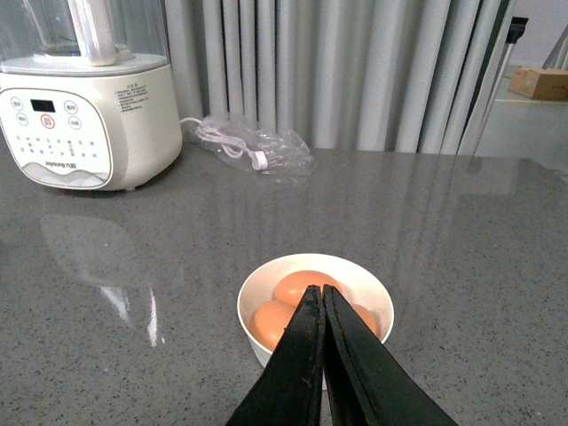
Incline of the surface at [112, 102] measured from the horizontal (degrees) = 84
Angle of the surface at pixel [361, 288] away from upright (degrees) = 21
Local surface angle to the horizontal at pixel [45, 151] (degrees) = 89
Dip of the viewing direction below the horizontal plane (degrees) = 30
